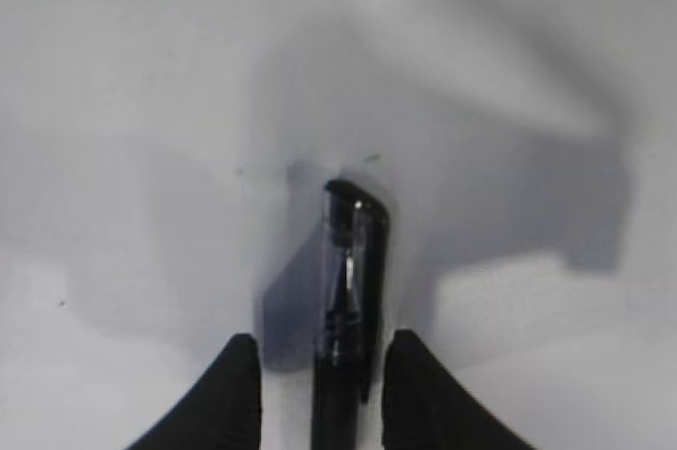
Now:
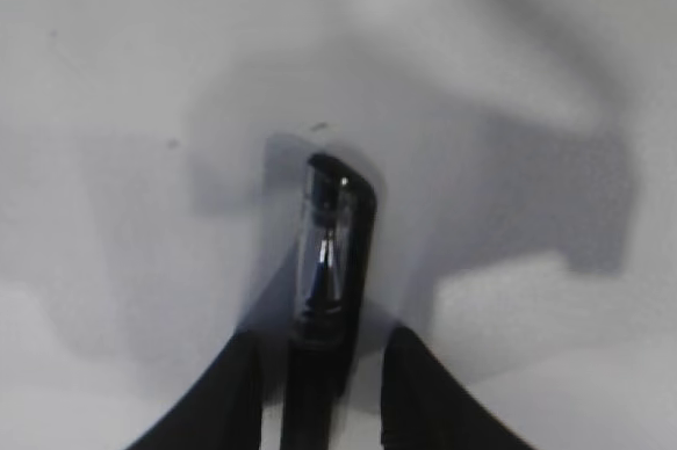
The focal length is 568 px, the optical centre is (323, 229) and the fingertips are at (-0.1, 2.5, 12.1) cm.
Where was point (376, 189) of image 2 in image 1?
[389, 208]
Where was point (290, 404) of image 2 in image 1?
[317, 411]
